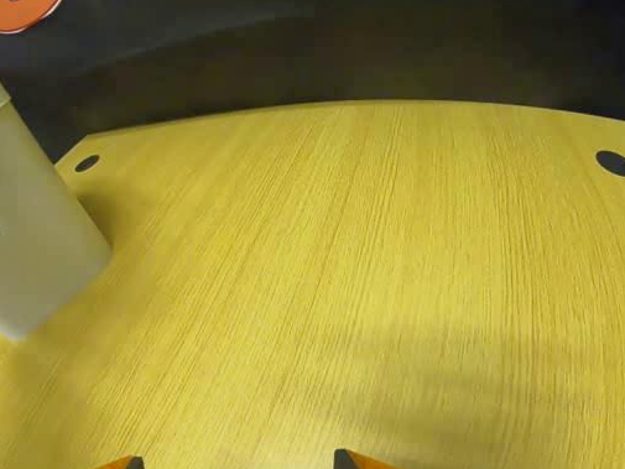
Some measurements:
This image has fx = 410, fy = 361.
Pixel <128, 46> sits 53.0 cm from the camera.
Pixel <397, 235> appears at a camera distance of 36.6 cm.
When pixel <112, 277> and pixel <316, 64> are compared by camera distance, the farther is pixel <316, 64>.
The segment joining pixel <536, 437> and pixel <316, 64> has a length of 55.1 cm.
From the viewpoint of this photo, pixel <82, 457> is 23.9 cm away.
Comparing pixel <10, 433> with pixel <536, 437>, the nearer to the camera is pixel <536, 437>.
